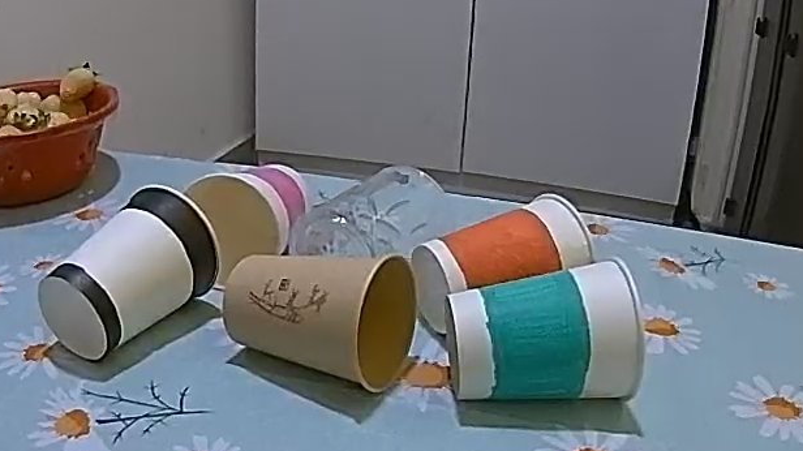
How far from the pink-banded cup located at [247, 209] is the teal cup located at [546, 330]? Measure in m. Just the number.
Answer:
0.21
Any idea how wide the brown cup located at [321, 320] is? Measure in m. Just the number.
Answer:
0.06
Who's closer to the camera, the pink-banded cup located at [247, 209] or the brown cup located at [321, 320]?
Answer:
brown cup
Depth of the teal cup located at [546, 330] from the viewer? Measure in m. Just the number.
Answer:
0.38
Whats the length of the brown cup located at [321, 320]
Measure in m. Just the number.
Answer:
0.10
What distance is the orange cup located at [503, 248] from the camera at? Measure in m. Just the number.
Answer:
0.45
